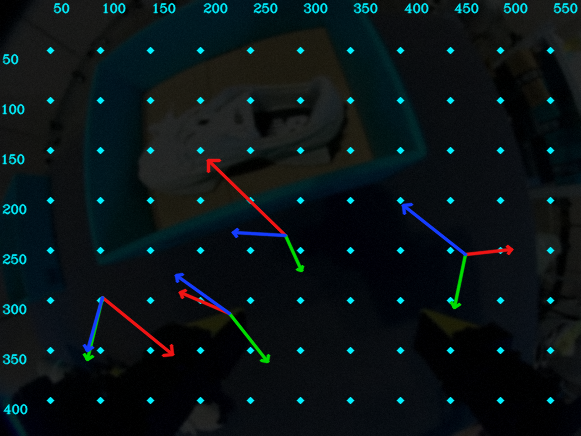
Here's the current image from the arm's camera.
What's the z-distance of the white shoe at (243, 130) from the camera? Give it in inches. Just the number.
8.8

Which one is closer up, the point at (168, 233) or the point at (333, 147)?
point at (168, 233)

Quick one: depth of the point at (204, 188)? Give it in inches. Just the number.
12.6

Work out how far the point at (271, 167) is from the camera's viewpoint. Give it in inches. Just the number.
13.1

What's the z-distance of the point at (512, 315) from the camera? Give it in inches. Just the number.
11.6

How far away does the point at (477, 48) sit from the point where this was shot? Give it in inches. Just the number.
28.6

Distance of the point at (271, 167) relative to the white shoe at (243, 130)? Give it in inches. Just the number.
4.4

